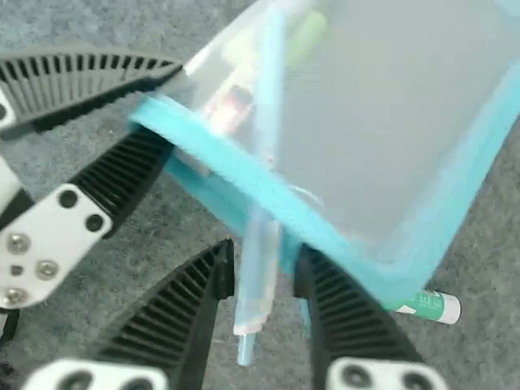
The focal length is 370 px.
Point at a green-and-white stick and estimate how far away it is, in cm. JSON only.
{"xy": [426, 305], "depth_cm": 24.5}
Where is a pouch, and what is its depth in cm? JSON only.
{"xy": [390, 106], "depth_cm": 19.2}
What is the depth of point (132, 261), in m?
0.244
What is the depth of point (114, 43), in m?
0.225
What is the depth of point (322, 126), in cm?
18.7
